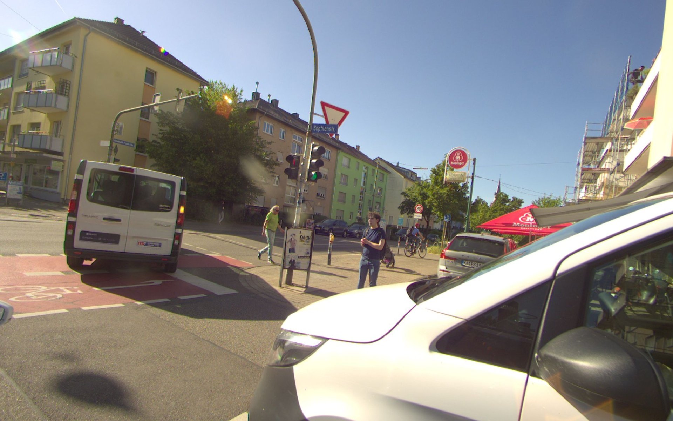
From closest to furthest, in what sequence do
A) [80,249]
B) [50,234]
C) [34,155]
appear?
[80,249] < [50,234] < [34,155]

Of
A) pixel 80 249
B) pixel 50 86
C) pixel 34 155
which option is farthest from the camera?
pixel 50 86

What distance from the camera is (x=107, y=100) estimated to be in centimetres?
2571

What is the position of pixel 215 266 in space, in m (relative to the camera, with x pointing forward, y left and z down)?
(8.87, 3.15, 1.14)

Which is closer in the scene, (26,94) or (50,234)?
(50,234)

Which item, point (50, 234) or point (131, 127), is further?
point (131, 127)

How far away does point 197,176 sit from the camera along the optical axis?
24.8 metres

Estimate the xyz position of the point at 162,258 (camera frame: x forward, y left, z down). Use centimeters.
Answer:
(629, 320, 67)

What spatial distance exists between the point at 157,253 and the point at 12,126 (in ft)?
118

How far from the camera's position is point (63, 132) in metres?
24.3

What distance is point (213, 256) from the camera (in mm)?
10349

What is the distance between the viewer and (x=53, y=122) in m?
25.7

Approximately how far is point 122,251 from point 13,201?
73.5ft

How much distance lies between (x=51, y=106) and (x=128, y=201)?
2432cm

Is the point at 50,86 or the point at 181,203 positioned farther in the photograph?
the point at 50,86

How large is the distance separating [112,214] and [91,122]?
80.4 ft

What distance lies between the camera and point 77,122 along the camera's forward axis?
24.3 meters

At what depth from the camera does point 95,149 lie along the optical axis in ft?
83.3

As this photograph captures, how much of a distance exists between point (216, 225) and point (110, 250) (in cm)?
1975

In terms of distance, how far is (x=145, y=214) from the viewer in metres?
6.22

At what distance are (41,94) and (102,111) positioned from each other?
3.58 m

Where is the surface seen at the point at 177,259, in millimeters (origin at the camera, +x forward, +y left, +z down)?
(6454, 2993, 711)

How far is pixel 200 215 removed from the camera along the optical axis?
24990mm
